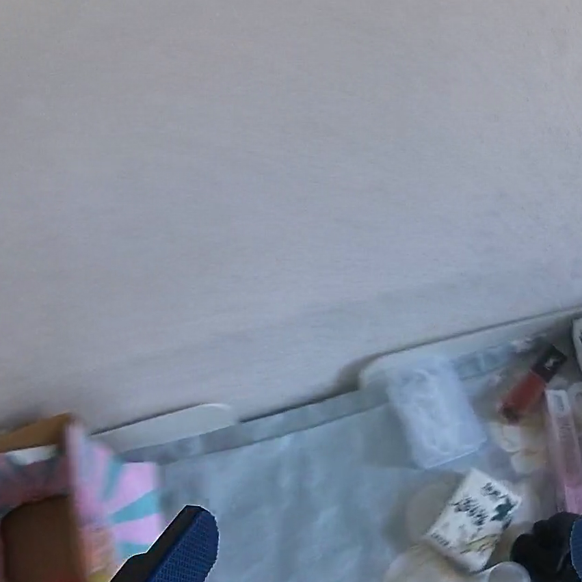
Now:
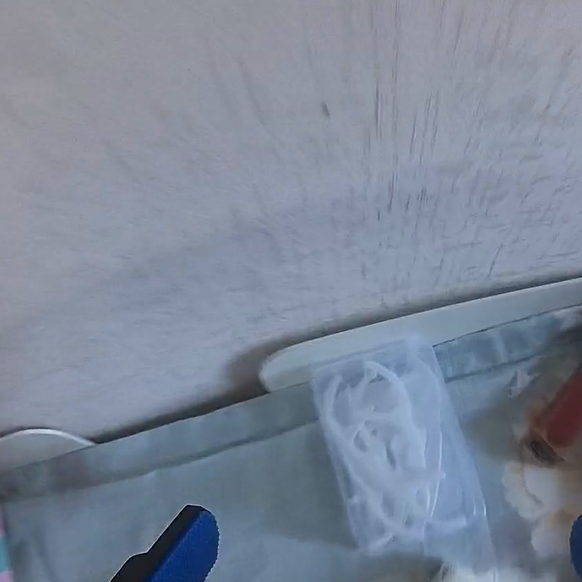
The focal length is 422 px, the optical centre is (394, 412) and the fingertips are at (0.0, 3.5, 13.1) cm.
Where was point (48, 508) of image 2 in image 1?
[203, 463]
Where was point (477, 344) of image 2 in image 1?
[471, 361]
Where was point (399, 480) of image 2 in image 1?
[437, 428]
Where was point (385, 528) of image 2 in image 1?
[432, 453]
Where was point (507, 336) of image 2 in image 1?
[486, 356]
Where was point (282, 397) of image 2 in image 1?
[368, 391]
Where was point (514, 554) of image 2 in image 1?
[502, 470]
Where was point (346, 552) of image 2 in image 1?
[410, 470]
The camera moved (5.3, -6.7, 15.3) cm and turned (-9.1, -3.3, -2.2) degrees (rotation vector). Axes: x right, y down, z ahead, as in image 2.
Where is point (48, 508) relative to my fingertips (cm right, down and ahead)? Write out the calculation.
Same point in image 1: (203, 463)
Lens distortion: too large to triangulate
Estimated depth ≈ 16.9 cm
Right of the camera ≈ -19.0 cm
Down from the camera ≈ 5.3 cm
Offset = (right, down, depth) − fingertips = (-19.0, 5.3, 16.9) − (0.0, 3.5, 13.1) = (-19.0, 1.8, 3.8) cm
Would the fingertips close on that exact spot? no
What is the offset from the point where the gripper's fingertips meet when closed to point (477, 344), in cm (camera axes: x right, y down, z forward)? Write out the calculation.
Same point in image 1: (471, 361)
Lens distortion: small
Without the rotation = (471, 361) rotated by (9.1, 3.3, 2.2) degrees = (503, 294)
Shift in y = 294 − 344 = -50 px
Pixels from centre = 294 − 412 = -118 px
Depth = (focal length × move down − pixels from centre × move ahead) ÷ shift = (422 × (-6.7) − (-118) × 15.3) ÷ (-50) = (-2827.4 − (-1805.4)) ÷ (-50) = -1022 ÷ (-50) = 20.4 cm
Right of the camera = (x − centre x) × depth ÷ focal length = (477 − 394) × 20.4 ÷ 422 = 4.0 cm
Down from the camera = (y − centre y) × depth ÷ focal length = (344 − 412) × 20.4 ÷ 422 = -3.3 cm
Offset = (right, down, depth) − fingertips = (4.0, -3.3, 20.4) − (0.0, 3.5, 13.1) = (4.0, -6.8, 7.3) cm
Would the fingertips close on that exact spot? no
